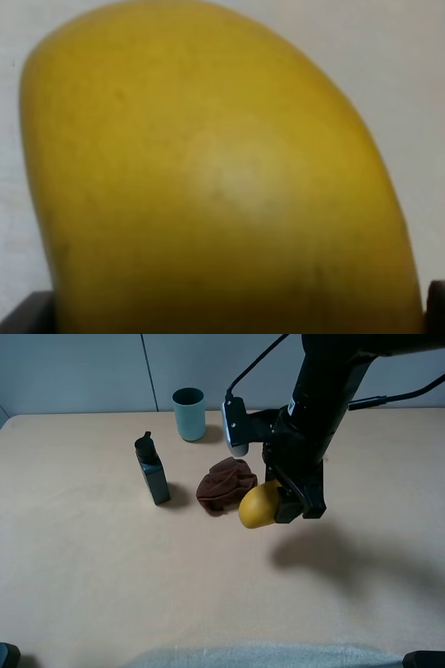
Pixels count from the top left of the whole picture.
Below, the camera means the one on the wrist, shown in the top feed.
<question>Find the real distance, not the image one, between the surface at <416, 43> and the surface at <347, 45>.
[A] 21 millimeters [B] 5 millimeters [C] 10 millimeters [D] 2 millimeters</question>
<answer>A</answer>
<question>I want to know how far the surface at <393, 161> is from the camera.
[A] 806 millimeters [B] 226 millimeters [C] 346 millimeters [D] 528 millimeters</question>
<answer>B</answer>
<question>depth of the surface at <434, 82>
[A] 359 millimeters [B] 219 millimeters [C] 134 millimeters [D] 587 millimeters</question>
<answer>B</answer>
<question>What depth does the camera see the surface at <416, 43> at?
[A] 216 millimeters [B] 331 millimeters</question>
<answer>A</answer>
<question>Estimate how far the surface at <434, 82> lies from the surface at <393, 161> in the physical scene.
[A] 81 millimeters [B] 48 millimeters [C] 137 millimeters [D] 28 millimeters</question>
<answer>D</answer>
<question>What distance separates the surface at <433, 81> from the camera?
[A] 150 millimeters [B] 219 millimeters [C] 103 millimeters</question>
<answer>B</answer>
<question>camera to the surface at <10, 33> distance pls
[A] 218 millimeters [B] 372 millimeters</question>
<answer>A</answer>
